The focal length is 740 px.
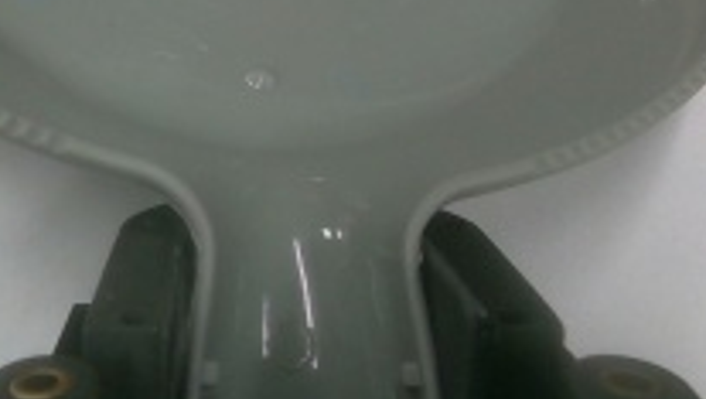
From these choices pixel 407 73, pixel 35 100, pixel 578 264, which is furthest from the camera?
pixel 578 264

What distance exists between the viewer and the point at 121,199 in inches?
4.31

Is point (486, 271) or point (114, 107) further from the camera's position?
point (114, 107)

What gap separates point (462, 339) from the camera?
0.08 meters

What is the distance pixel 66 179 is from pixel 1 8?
0.03 meters

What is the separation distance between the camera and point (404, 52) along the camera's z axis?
0.14 metres

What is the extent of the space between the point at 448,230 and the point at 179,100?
0.159ft

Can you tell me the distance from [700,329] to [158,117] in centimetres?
11.5

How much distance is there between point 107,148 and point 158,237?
0.01 metres

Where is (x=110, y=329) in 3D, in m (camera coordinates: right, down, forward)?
(-0.024, 0.013, 0.070)

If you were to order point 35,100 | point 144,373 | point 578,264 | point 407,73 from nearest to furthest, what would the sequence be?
point 144,373, point 35,100, point 407,73, point 578,264

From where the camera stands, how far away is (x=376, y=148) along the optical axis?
11.7 cm

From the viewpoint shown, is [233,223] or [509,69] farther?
[509,69]

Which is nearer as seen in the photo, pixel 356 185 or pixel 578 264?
pixel 356 185

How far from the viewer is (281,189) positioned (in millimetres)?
97

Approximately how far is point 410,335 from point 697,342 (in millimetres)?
93

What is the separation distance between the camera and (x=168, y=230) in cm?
9.1

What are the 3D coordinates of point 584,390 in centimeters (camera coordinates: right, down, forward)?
(2.0, 1.7, 7.0)

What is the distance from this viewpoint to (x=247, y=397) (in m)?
0.08

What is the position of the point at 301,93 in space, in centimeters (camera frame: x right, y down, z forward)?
(-0.9, -1.8, 12.4)

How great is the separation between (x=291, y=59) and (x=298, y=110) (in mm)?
12

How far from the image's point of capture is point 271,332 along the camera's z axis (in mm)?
85

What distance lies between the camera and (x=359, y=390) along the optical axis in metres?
0.08
